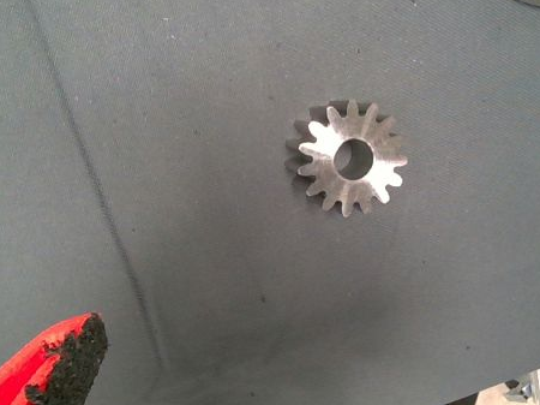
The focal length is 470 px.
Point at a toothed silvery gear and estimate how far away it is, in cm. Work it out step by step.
Position in the image: (372, 140)
Endpoints: (334, 107), (366, 211)
Size in pixels = √((366 - 334)² + (211 - 107)²) = 109 px
Physical size ≈ 3.9 cm
Distance from the camera = focal length × physical size / size in pixels = 470 × 3.9 / 109 = 16.8 cm
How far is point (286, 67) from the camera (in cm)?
17.3
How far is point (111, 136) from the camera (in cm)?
16.6
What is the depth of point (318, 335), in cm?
20.0
